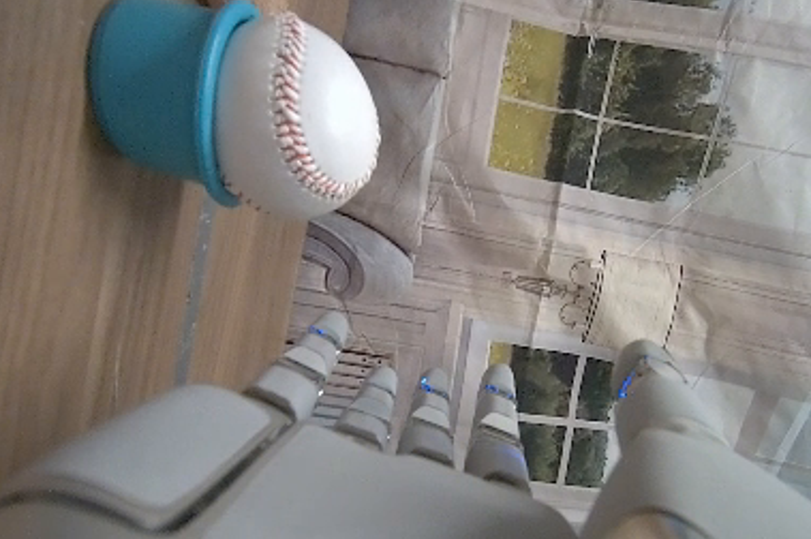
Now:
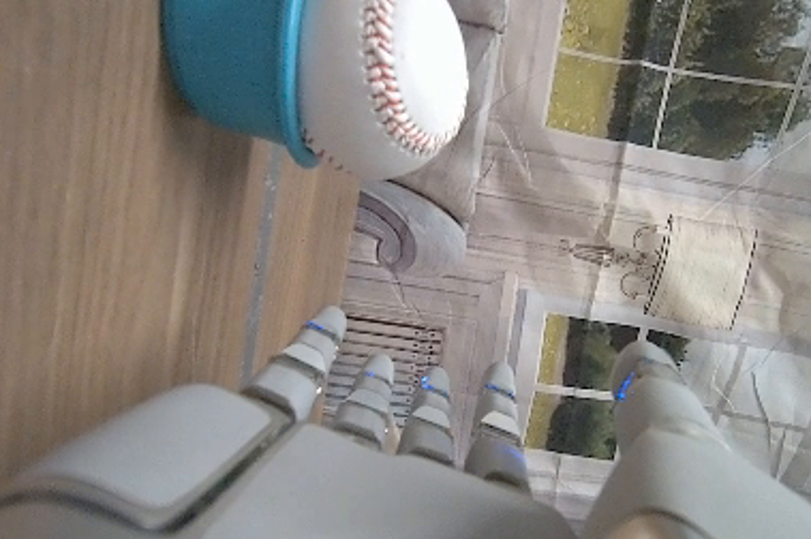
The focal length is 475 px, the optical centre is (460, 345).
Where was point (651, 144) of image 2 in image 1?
[585, 185]
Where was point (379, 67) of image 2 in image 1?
[287, 124]
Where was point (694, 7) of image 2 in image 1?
[620, 64]
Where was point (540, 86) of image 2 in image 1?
[482, 129]
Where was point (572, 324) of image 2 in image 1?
[515, 351]
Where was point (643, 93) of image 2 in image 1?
[576, 138]
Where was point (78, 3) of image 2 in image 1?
[1, 65]
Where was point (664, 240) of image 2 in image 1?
[598, 273]
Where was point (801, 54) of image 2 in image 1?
[714, 110]
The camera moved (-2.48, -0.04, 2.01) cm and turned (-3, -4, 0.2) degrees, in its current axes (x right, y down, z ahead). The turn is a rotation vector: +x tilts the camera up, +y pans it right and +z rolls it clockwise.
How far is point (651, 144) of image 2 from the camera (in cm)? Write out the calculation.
Match in image 1: (585, 185)
Lens distortion: small, but non-square pixels can throw off triangulation
Depth ≈ 53.3 cm
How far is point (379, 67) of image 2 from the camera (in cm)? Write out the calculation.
Match in image 1: (287, 124)
Lens distortion: small, but non-square pixels can throw off triangulation
Depth ≈ 15.0 cm
